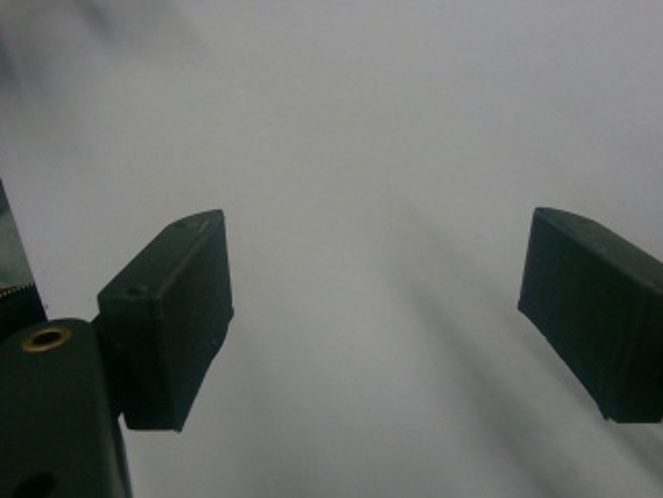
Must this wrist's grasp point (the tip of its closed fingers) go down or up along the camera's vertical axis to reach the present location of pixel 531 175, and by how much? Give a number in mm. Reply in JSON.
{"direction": "up", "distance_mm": 35}

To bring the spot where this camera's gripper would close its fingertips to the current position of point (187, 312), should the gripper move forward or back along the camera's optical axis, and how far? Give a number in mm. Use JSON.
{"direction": "back", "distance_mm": 32}

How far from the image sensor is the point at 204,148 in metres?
0.231

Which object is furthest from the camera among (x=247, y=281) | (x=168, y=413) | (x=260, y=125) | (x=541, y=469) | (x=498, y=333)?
(x=260, y=125)

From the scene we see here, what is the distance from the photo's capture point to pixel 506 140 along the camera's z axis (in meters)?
0.183

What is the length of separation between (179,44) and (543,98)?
0.700ft

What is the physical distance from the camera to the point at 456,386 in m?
0.147

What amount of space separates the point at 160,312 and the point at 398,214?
0.126 m

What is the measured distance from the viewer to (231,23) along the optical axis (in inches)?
10.73

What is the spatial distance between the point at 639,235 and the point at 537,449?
0.081 m

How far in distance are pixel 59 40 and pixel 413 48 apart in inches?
10.19

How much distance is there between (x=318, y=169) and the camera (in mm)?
205

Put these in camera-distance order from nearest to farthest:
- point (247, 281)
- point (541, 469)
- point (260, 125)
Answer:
point (541, 469), point (247, 281), point (260, 125)

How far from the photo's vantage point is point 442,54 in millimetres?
214

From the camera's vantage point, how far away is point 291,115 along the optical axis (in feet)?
0.736

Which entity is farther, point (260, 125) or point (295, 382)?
point (260, 125)

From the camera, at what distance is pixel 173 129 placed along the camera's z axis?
0.802ft

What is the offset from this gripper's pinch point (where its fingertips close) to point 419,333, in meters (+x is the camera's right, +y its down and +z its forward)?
(0.019, 0.023, 0.047)

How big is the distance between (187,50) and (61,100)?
0.292 ft

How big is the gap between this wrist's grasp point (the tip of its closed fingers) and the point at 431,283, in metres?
0.059

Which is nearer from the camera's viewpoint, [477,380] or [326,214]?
[477,380]

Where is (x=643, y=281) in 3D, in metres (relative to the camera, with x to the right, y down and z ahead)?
(0.050, 0.005, 0.070)

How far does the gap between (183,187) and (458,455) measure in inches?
6.66

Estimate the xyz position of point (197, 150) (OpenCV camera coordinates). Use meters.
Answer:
(-0.068, -0.050, 0.232)

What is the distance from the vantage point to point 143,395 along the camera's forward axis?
7.5cm

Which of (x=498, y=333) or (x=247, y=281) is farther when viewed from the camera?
(x=247, y=281)

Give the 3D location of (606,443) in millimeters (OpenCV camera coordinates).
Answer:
(80, 57, 128)
